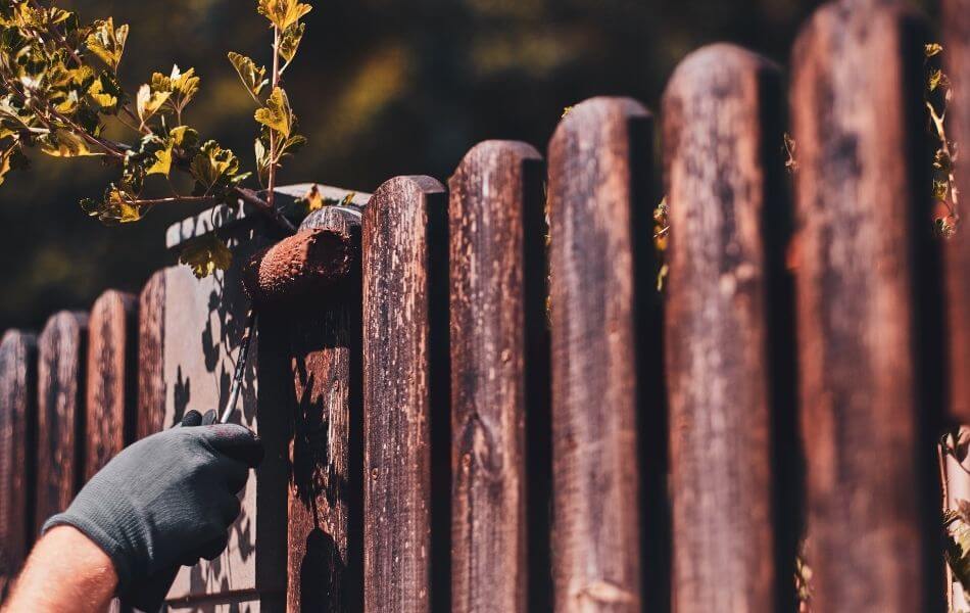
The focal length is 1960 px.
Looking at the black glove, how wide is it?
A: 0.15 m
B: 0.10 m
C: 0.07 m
B
